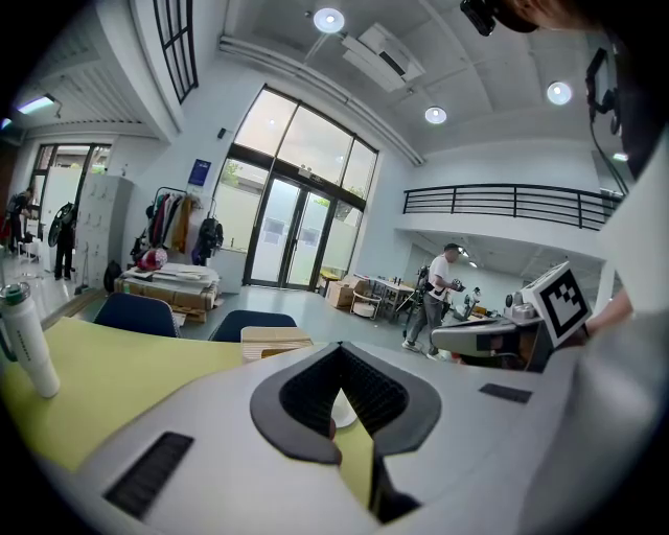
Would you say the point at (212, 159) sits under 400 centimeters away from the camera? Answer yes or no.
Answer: Yes.
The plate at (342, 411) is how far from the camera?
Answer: 35 centimeters.
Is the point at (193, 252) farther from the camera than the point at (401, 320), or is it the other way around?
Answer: The point at (401, 320).
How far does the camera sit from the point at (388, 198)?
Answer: 433 centimeters.
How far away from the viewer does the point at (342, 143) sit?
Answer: 357 centimeters.
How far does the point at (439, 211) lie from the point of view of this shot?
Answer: 380 centimeters.
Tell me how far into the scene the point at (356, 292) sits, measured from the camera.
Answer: 348 centimeters.
